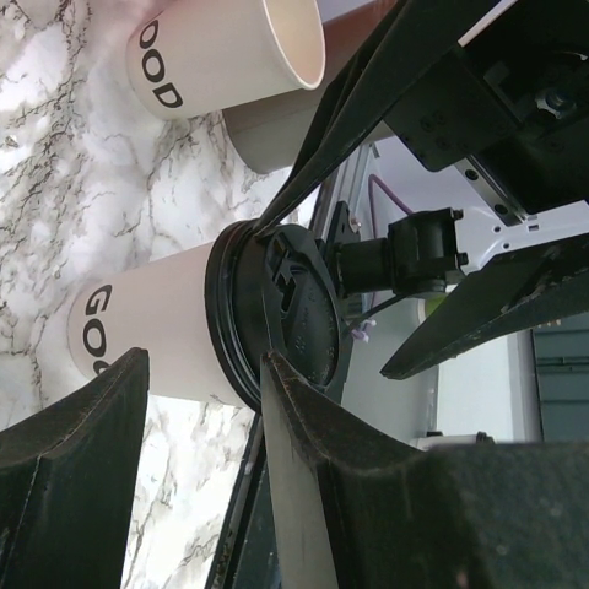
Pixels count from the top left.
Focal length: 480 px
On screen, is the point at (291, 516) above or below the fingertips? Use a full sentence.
The point at (291, 516) appears below the fingertips in the photo.
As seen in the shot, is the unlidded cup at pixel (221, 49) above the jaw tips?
Yes.
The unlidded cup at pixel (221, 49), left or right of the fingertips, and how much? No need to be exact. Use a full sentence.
I need to move sideways to line up with the unlidded cup at pixel (221, 49), and the move is 5 millimetres right.
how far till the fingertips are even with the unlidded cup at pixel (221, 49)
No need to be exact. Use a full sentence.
The axial distance from the jaws to the unlidded cup at pixel (221, 49) is 206 millimetres.
